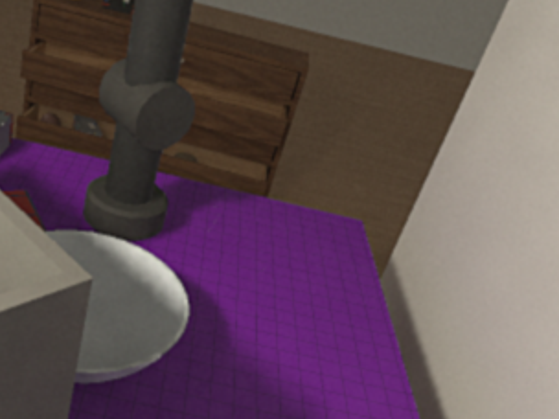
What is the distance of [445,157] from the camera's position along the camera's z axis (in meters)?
0.769

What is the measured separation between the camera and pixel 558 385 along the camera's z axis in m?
0.487

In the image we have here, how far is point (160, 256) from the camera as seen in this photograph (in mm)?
628

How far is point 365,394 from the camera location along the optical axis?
21.65 inches

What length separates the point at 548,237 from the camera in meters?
0.539

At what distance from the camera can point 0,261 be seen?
0.338 m

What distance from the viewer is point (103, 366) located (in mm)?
476

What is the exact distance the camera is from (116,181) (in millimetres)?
616

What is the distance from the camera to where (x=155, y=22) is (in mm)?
539
